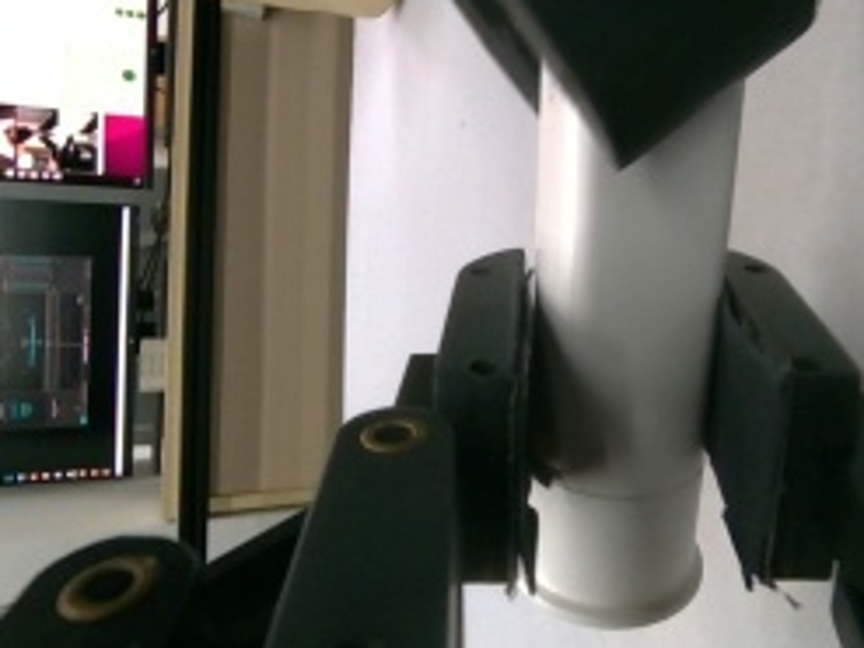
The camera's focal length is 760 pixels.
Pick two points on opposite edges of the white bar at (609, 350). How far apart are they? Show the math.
Actual size ≈ 1.9 cm
Edges: (541, 346), (708, 358)
Size in the image = √((708 - 541)² + (358 - 346)²) = 167 px
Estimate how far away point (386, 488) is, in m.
0.062
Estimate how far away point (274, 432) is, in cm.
144.4
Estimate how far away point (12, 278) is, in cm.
160.8
